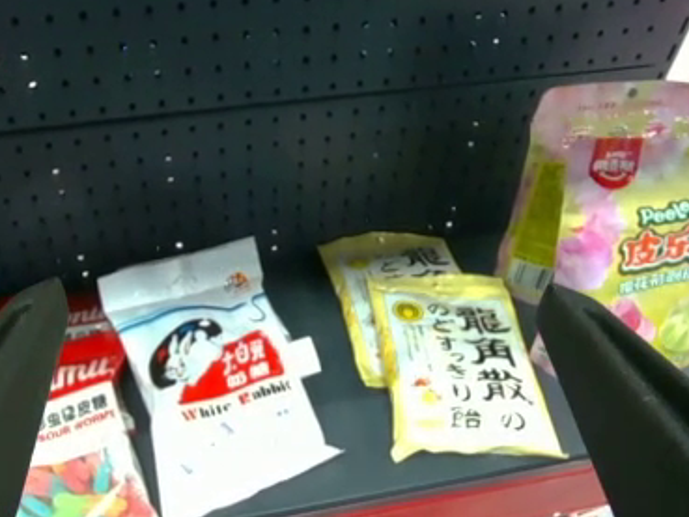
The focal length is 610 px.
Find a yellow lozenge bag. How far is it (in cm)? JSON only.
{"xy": [467, 396], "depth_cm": 48.9}
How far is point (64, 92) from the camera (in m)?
0.497
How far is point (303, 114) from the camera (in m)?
0.553
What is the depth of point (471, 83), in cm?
56.5
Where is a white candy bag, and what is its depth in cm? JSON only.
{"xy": [217, 363], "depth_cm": 49.2}
